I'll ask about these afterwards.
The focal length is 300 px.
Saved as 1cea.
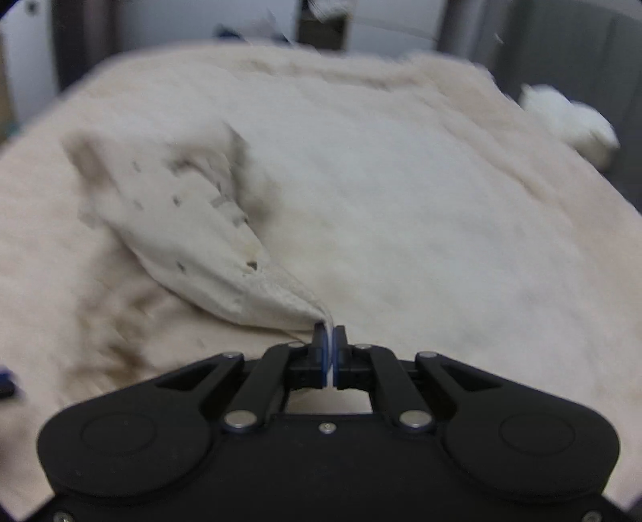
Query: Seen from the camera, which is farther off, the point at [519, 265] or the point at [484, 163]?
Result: the point at [484, 163]
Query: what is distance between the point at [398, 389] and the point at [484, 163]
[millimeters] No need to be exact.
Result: 609 millimetres
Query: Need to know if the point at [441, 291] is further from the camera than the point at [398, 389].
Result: yep
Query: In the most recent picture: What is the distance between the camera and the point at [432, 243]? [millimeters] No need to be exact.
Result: 369 millimetres
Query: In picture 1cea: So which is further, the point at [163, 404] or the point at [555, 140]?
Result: the point at [555, 140]
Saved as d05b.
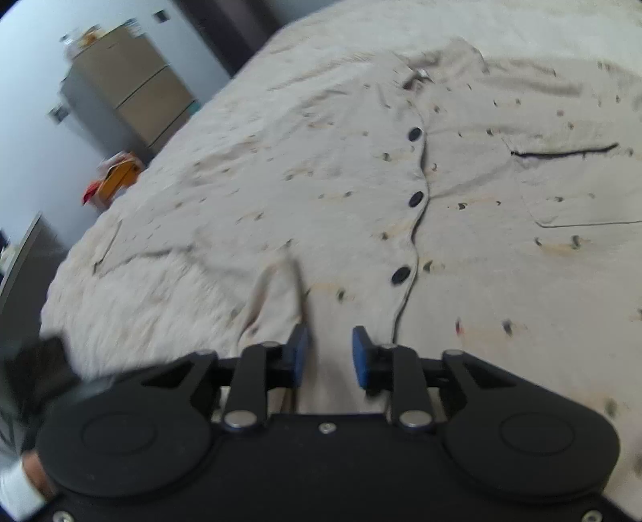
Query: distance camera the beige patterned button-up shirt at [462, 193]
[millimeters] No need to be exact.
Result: 202 millimetres
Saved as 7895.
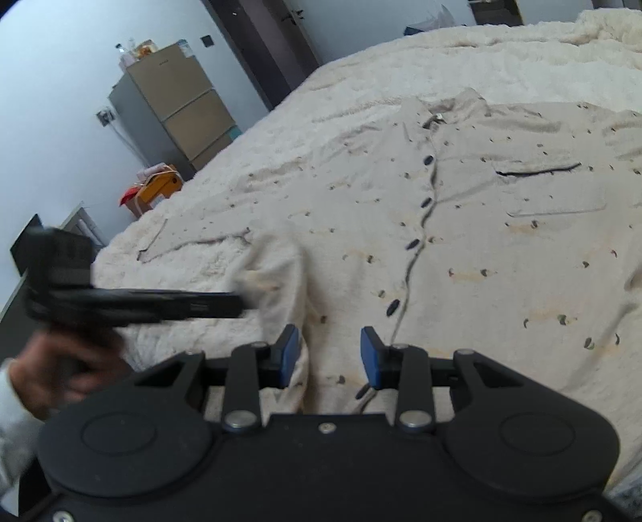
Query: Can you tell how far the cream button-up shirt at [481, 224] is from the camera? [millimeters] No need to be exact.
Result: 250 millimetres
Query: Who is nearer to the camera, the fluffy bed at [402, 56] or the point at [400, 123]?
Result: the point at [400, 123]
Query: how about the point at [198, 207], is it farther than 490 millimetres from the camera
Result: yep
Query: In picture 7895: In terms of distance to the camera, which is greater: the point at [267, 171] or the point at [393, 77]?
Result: the point at [393, 77]
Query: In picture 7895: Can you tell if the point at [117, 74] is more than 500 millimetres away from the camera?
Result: yep
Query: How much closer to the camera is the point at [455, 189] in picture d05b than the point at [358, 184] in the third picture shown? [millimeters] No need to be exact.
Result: 181 millimetres
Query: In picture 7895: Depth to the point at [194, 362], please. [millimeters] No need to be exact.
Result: 79 millimetres
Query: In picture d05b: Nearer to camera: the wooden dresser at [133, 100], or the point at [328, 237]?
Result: the point at [328, 237]
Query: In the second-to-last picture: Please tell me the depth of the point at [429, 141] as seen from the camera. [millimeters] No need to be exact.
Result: 244 millimetres
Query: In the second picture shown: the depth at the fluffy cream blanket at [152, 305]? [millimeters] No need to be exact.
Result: 297 millimetres
